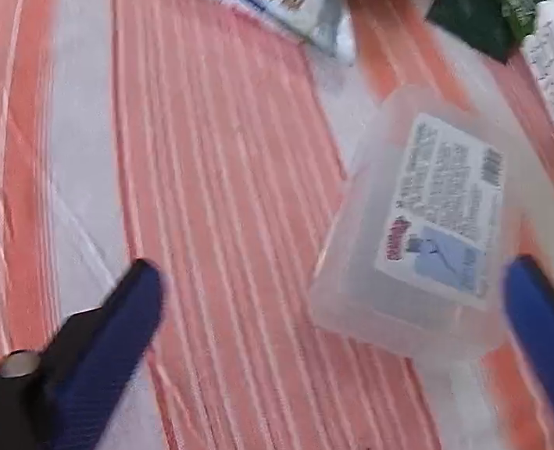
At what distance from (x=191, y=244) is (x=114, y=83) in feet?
0.238

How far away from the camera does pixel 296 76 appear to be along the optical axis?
0.199 m

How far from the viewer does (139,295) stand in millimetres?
100

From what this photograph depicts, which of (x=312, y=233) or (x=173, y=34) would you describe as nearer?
(x=312, y=233)

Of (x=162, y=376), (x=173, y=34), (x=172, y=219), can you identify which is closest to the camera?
(x=162, y=376)

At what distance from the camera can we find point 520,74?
0.782 feet

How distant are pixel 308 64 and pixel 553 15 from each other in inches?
4.94

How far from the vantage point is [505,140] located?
0.213 metres

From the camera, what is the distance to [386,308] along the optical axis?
0.124 meters

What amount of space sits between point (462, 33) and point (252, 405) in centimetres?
21.7

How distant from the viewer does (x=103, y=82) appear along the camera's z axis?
17.6 centimetres

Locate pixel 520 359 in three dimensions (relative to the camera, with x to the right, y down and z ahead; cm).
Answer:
(9.3, 5.7, 16.6)

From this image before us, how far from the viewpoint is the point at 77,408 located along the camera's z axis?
74 millimetres

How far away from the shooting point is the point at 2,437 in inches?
2.31

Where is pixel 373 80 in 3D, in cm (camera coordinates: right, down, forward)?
(4.4, -6.5, 20.8)

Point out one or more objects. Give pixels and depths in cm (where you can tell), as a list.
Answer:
- pink-and-white striped bedsheet (39, 103): 16.6 cm
- printed label (414, 234)

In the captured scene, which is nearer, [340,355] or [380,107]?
[340,355]
